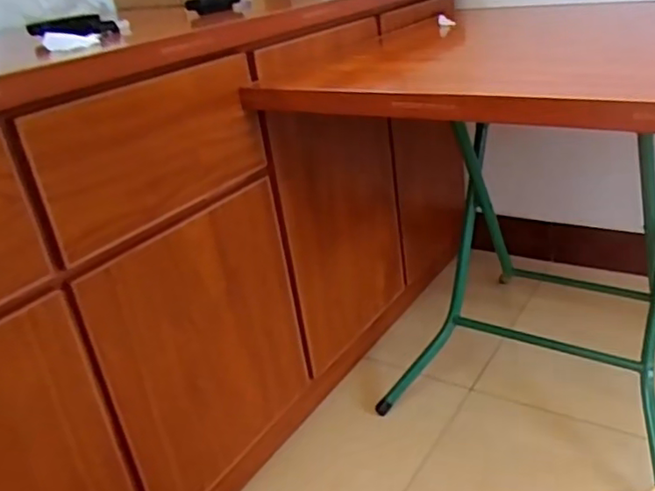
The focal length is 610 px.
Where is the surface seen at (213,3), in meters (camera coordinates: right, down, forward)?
(-0.208, -0.447, 1.129)

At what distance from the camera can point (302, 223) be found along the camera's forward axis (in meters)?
1.149

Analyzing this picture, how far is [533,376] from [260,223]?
24.95 inches

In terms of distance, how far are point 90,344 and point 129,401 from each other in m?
0.109

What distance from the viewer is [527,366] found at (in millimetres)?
1248

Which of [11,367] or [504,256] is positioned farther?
[504,256]

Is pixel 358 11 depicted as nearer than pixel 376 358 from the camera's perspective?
Yes

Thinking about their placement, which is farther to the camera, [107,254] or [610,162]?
[610,162]

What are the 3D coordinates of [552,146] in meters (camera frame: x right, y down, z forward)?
(0.572, -0.250, 1.497)

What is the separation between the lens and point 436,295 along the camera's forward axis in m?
1.634

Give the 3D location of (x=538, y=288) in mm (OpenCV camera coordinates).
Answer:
(548, 113, 1556)

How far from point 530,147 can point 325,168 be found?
2.088 ft

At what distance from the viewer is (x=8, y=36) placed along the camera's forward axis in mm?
1359

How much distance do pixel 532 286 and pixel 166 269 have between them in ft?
3.357

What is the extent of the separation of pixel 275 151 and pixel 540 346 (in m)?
0.653

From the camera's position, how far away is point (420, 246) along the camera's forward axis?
1.499 meters

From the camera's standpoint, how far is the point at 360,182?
1.261 meters

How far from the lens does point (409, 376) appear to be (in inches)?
50.99

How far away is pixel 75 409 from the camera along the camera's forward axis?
2.735 feet

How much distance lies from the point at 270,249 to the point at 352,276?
0.895ft

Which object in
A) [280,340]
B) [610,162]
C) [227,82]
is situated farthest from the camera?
[610,162]

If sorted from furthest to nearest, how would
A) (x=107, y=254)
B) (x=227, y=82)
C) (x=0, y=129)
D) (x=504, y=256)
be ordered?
(x=504, y=256), (x=227, y=82), (x=107, y=254), (x=0, y=129)

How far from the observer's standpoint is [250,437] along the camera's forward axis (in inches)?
43.68
